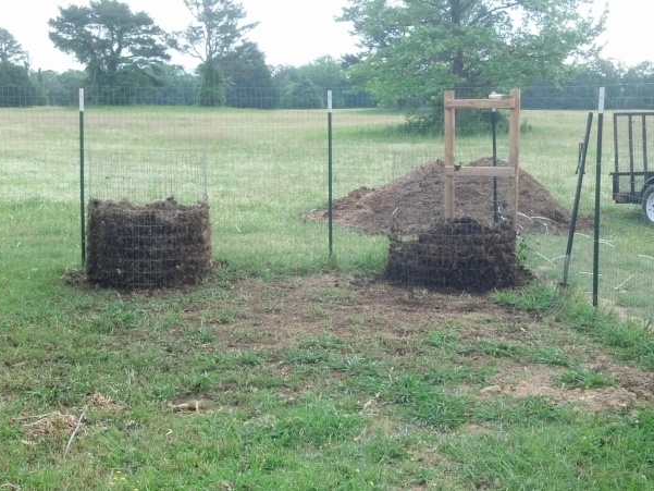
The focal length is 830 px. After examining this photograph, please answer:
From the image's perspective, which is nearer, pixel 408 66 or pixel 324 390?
pixel 324 390

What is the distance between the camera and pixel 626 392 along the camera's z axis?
5.52 metres

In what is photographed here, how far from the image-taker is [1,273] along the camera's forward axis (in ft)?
29.6

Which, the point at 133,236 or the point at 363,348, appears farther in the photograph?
the point at 133,236

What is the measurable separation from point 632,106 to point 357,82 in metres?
27.4

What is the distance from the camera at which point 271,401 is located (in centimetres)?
533

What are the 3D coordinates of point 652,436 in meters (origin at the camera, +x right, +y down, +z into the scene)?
(1.87, 1.10, 4.78)

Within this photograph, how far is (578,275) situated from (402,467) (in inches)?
215

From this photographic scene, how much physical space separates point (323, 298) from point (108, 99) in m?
4.90

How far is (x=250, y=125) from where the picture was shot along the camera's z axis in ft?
38.9

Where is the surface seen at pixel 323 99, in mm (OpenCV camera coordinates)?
(-54, -2383, 13547)

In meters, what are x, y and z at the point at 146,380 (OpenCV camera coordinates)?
(-1.26, 0.94, 5.79)

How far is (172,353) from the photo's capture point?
6.46 m

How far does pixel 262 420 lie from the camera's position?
16.4 feet

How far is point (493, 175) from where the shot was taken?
28.2ft

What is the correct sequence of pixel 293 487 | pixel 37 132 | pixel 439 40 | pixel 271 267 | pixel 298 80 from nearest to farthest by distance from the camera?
1. pixel 293 487
2. pixel 271 267
3. pixel 37 132
4. pixel 439 40
5. pixel 298 80

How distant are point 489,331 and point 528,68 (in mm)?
26681

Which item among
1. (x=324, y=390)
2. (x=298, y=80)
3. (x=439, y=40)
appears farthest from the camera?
(x=298, y=80)

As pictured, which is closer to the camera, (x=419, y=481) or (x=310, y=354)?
(x=419, y=481)

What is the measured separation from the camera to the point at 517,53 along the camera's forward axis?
107 feet

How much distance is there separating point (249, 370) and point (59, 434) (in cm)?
157

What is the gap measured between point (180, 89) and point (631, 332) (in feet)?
25.9

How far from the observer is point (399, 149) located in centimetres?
1372
